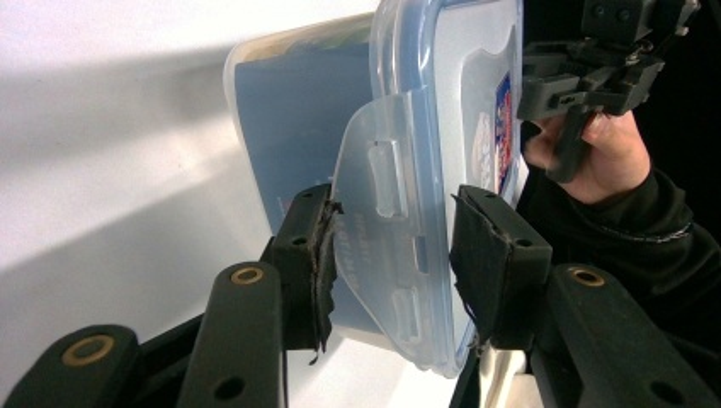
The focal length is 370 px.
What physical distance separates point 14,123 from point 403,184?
11.3 cm

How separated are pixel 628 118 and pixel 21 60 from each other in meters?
0.354

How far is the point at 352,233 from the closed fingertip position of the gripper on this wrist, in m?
0.016

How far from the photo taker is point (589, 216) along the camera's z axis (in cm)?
35.3

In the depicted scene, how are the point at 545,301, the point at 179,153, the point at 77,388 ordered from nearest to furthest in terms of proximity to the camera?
the point at 77,388 < the point at 545,301 < the point at 179,153

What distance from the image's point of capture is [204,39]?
16.7 cm

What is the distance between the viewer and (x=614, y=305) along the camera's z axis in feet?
0.204

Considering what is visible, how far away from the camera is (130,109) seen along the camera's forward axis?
131mm

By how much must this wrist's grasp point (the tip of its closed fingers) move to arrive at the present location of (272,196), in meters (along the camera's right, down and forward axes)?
(-0.045, -0.005, 0.036)

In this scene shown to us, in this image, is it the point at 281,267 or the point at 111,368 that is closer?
the point at 111,368

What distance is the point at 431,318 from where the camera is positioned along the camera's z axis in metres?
0.121

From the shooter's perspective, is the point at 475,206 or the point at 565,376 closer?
the point at 565,376

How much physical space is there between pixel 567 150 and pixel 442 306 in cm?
24.4

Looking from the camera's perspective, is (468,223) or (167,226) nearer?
(468,223)

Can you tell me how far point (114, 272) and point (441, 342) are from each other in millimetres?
108

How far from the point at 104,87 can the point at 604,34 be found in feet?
1.025

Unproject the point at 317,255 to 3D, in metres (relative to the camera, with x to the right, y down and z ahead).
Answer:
(-0.010, 0.011, 0.082)

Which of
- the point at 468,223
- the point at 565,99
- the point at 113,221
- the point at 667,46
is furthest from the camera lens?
the point at 667,46

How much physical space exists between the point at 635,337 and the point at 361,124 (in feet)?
0.233

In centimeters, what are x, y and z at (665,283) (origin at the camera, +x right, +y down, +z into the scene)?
(29.8, 7.7, 35.7)

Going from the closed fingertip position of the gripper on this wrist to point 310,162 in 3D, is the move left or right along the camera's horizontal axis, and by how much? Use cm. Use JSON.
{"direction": "left", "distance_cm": 2.8}

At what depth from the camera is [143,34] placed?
0.145 metres

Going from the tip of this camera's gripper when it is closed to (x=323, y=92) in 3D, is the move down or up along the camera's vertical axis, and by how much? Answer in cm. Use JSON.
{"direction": "up", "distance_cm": 3.5}

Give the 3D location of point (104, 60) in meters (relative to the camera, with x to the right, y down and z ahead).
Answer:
(-0.091, -0.051, 0.130)

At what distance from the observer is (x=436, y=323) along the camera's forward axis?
12.3 cm

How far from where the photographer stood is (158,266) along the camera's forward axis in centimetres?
12.1

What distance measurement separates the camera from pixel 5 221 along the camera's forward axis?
9.7cm
